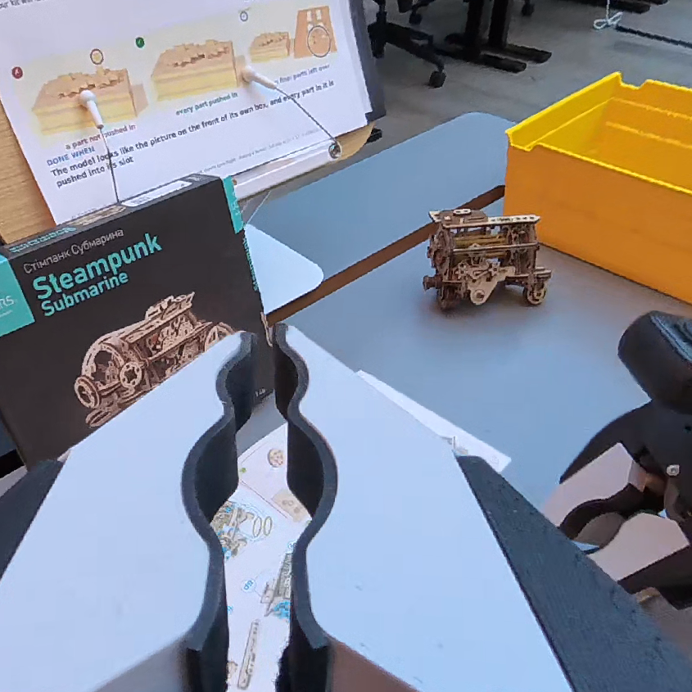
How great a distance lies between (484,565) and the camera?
8.0cm

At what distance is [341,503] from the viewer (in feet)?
0.286

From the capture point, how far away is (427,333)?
60.0cm

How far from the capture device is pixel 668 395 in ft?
0.919

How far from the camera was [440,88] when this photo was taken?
315.8 cm

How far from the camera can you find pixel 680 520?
33.4 centimetres

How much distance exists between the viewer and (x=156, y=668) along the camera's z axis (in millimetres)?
64

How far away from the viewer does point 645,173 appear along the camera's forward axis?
802 millimetres

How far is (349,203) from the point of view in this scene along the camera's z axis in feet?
2.556
